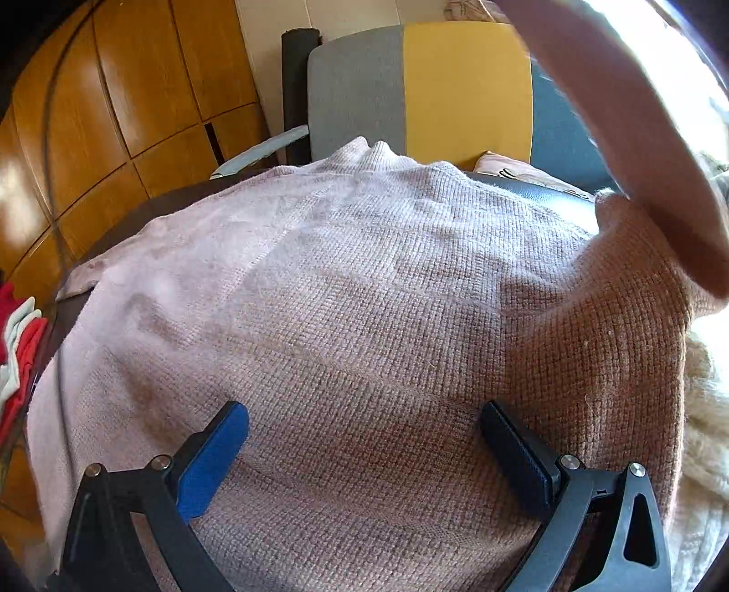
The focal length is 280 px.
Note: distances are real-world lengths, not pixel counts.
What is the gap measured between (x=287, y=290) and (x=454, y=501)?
13.8 cm

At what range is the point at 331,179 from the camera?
11.06 inches

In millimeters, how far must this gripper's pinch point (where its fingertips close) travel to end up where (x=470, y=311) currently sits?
67

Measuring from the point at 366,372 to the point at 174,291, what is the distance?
15.8 centimetres

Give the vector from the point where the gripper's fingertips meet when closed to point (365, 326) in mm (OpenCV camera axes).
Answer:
(0, -30, 9)

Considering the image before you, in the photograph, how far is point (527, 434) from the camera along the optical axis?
78mm

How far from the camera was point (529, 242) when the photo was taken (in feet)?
0.567

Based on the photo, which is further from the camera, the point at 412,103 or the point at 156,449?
the point at 412,103

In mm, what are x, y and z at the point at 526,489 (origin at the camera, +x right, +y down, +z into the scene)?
(52, 56, 66)

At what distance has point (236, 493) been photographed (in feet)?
0.287

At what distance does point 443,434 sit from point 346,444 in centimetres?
3.8

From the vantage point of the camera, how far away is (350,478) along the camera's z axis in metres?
0.092

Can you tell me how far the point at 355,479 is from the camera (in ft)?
0.302

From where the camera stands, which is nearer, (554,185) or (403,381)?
(403,381)

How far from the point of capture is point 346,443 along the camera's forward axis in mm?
102

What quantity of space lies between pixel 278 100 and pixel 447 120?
0.967 metres

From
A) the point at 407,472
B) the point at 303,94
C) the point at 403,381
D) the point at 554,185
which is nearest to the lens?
the point at 407,472

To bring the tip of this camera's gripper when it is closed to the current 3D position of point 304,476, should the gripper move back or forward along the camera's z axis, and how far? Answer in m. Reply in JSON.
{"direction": "back", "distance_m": 0.035}

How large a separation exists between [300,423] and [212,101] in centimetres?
146.6

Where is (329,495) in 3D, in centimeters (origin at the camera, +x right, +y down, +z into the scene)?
(-1.3, 6.7, 8.8)

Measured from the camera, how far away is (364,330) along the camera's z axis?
5.38 inches

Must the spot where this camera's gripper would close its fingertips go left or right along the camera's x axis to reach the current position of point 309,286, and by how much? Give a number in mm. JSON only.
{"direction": "left", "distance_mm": 32}

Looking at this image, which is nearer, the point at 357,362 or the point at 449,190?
the point at 357,362

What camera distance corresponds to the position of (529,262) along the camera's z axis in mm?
156

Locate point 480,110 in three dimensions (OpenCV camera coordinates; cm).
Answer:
(32.7, -56.5, 58.2)

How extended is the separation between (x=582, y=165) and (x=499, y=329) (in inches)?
30.87

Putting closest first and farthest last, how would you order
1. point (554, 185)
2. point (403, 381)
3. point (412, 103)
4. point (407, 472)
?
1. point (407, 472)
2. point (403, 381)
3. point (554, 185)
4. point (412, 103)
